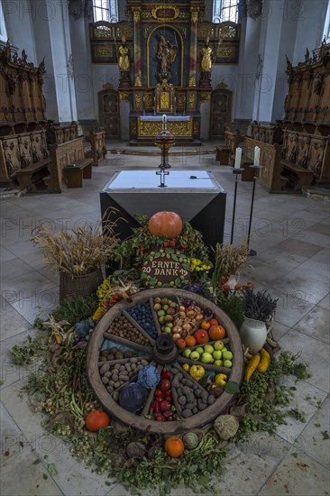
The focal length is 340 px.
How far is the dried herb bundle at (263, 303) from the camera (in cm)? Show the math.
Endpoints: (243, 305), (277, 305)
Actual span ≈ 27.2 cm
Span in the image = 277 - 243 = 34 px
Depth = focal length · actual span / span in the image = 340 · 27.2 / 34 = 272.0 cm
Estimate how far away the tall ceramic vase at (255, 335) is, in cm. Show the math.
Endpoints: (253, 319), (253, 353)
Actual span ≈ 27.2 cm
Span in the image = 353 - 319 = 34 px
Depth = focal length · actual span / span in the image = 340 · 27.2 / 34 = 272.0 cm
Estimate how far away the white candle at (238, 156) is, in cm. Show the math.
Endpoints: (239, 146), (237, 169)
Actual span ≈ 26.5 cm
Span in the image = √((239 - 237)² + (169 - 146)²) = 23 px
Depth = focal length · actual span / span in the image = 340 · 26.5 / 23 = 391.7 cm
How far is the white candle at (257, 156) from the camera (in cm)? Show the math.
Endpoints: (257, 145), (256, 166)
Actual span ≈ 25.4 cm
Span in the image = √((257 - 256)² + (166 - 145)²) = 21 px
Depth = focal length · actual span / span in the image = 340 · 25.4 / 21 = 411.2 cm
